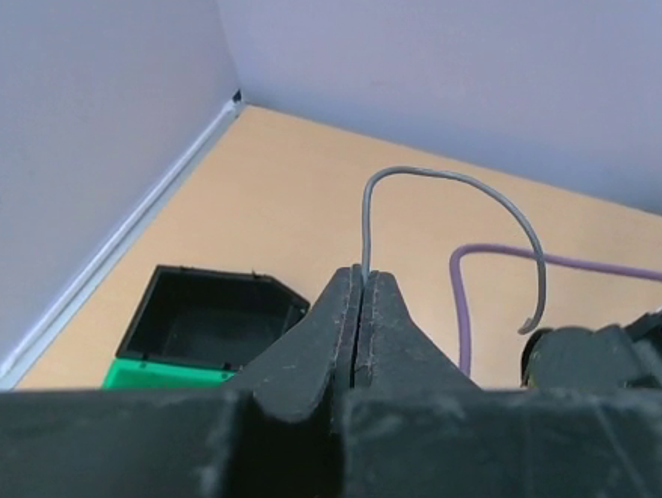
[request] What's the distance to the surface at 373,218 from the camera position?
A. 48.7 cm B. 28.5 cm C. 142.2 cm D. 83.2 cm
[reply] D.
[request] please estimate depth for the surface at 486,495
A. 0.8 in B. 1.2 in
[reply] B.
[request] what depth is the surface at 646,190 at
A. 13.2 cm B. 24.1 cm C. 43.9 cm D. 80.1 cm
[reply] D.
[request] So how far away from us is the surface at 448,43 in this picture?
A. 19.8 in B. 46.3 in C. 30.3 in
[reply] C.
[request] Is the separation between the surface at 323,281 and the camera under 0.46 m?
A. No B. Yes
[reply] A.
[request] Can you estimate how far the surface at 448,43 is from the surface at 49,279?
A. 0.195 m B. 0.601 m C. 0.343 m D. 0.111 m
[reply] B.
